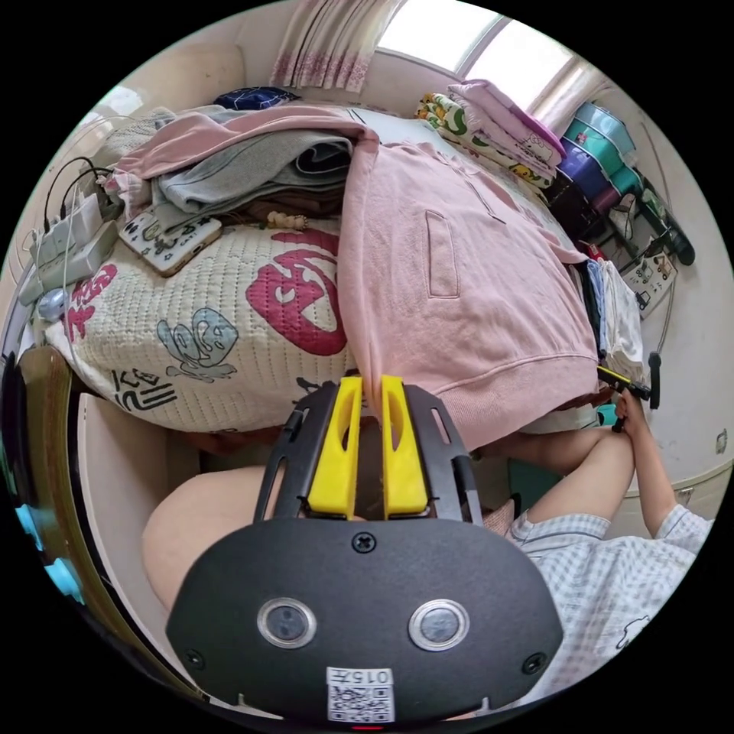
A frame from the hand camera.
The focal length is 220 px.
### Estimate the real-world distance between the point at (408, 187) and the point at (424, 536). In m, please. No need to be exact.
roughly 0.48 meters

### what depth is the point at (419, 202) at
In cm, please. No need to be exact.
roughly 31 centimeters

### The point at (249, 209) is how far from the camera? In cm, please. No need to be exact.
roughly 23 centimeters

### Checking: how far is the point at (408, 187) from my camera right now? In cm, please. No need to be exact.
roughly 31 centimeters

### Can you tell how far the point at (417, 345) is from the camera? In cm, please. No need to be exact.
roughly 25 centimeters

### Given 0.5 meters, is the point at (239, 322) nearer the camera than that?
yes

